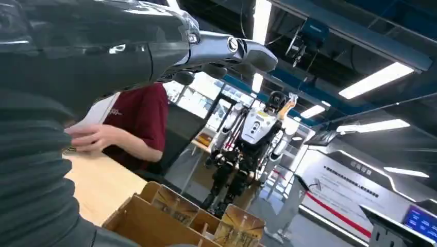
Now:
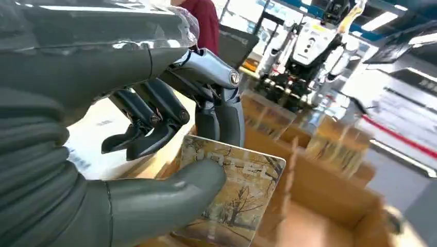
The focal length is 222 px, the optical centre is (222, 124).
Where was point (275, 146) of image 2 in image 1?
[186, 232]
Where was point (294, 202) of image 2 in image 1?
out of view
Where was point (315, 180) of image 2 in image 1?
out of view
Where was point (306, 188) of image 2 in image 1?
out of view
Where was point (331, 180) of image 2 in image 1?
out of view
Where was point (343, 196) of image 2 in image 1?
out of view
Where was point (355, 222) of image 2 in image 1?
out of view
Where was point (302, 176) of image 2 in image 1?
out of view
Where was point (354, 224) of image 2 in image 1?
out of view
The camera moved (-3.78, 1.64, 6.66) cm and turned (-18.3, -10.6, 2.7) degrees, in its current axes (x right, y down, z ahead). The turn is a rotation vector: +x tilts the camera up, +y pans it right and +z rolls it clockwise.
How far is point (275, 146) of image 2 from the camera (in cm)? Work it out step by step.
Match in image 1: (186, 232)
Lens distortion: small
Corrected for the turn = (186, 232) rotated by (18.3, 10.6, -2.7) degrees = (232, 153)
Parallax in x = 232 - 275 = -43 px
Pixels from centre = 232 - 222 = 10 px
Depth = (focal length * move right - pixels from centre * move ahead) / parallax = (222 * (-3.78) - 10 * 6.66) / (-43) = (-839.16 - 66.6) / (-43) = -905.76 / (-43) = 21.1 cm
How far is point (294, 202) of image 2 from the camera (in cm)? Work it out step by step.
Match in image 1: out of view, so can't triangulate
Estimated depth ≈ 23.0 cm
